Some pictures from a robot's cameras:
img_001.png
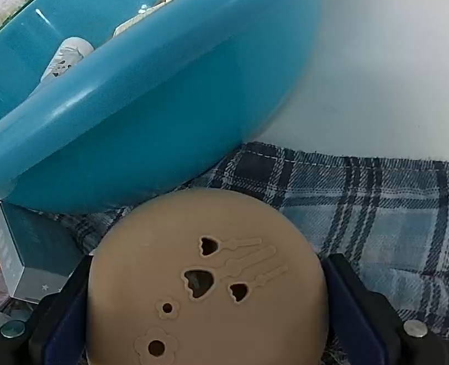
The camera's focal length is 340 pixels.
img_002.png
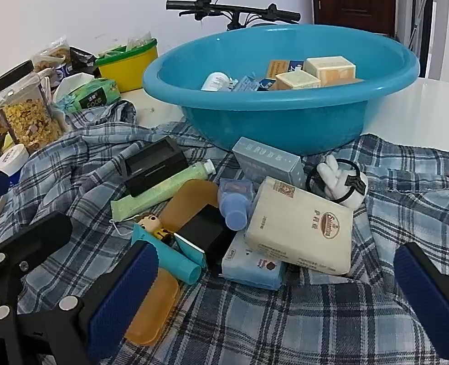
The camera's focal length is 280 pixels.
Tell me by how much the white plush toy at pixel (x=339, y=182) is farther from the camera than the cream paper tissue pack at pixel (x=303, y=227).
Approximately 42 mm.
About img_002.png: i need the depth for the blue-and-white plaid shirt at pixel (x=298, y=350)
Approximately 150 mm.
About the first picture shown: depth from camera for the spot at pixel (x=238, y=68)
Approximately 116 mm.
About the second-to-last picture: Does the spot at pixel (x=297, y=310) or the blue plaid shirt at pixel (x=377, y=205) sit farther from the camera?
The blue plaid shirt at pixel (x=377, y=205).
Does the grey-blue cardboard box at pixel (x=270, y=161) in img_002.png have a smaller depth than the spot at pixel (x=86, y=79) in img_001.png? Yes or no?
No.
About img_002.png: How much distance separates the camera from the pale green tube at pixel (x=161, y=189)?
Approximately 279 mm.
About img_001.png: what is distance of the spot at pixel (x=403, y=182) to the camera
Approximately 125 mm.
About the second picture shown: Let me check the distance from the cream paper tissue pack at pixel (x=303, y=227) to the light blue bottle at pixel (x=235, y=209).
Approximately 48 mm.
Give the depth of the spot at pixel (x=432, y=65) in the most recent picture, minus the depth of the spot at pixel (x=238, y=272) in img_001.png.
1143 mm.
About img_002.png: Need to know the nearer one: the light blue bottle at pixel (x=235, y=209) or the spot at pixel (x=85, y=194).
The light blue bottle at pixel (x=235, y=209).
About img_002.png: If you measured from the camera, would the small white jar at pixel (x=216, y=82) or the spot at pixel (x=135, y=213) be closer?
The spot at pixel (x=135, y=213).
